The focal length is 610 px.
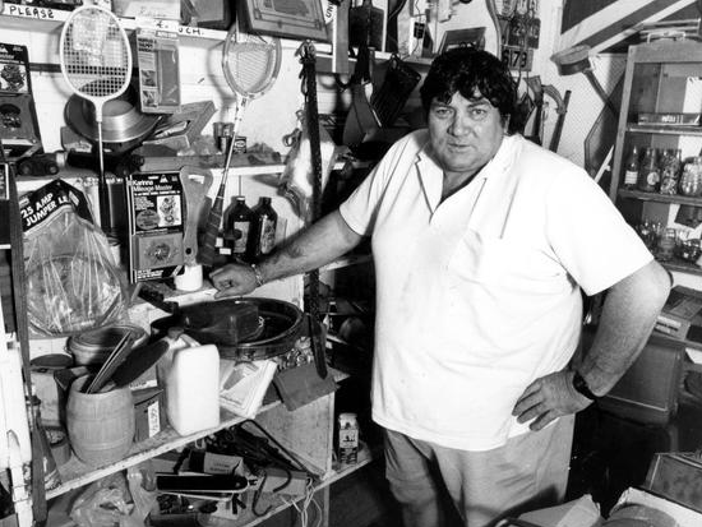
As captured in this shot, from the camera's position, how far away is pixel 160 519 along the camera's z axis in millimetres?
2237

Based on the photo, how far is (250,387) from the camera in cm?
214

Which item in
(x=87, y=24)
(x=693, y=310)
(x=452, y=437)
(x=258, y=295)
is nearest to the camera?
(x=87, y=24)

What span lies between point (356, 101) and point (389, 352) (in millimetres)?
1115

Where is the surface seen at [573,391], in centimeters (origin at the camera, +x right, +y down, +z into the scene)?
(71, 41, 195)

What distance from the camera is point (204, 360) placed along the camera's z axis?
197 centimetres

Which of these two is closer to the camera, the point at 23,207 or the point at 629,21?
the point at 23,207

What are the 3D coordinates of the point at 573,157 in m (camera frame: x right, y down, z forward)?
(1.48, -0.70, 4.01)

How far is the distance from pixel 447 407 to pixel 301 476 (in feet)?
2.59

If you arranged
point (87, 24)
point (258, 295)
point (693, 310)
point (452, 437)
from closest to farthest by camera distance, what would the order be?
point (87, 24)
point (452, 437)
point (258, 295)
point (693, 310)

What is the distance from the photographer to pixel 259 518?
7.63 ft

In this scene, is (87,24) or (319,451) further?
(319,451)

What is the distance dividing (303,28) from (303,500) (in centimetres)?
184

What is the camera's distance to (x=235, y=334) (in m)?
2.12

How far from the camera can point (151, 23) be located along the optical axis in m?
1.75

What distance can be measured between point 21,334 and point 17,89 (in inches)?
28.9

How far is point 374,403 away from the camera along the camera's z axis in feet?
7.07

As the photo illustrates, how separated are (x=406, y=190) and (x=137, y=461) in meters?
1.19

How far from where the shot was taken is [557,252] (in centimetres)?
178

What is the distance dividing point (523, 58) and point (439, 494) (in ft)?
8.68

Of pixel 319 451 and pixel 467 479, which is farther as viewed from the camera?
pixel 319 451

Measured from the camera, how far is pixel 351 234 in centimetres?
228

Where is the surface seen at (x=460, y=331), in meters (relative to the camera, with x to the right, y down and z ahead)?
(0.34, 0.21, 1.88)
